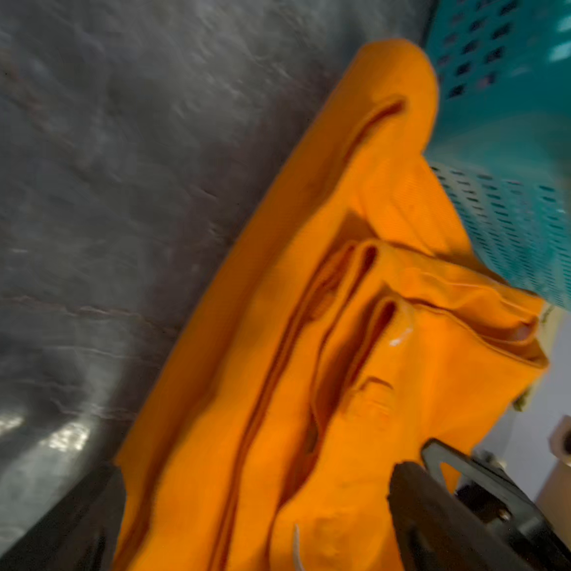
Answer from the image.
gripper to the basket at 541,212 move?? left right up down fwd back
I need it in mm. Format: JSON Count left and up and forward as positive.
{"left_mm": -149, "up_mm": 46, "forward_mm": 104}
